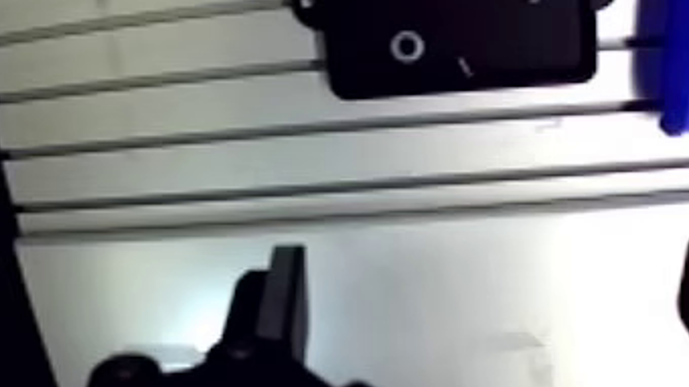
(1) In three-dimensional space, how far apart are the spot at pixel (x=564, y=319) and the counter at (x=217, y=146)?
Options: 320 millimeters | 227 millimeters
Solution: 320 millimeters
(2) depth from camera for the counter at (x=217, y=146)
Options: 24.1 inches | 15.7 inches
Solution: 24.1 inches
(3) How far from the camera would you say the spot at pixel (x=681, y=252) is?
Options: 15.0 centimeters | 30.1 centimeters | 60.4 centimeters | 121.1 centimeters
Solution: 60.4 centimeters
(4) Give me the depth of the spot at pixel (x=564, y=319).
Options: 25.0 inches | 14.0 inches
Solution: 25.0 inches
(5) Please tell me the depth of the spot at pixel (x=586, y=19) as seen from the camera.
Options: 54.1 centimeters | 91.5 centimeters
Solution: 54.1 centimeters
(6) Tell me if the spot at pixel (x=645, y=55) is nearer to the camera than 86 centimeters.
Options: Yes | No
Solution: Yes
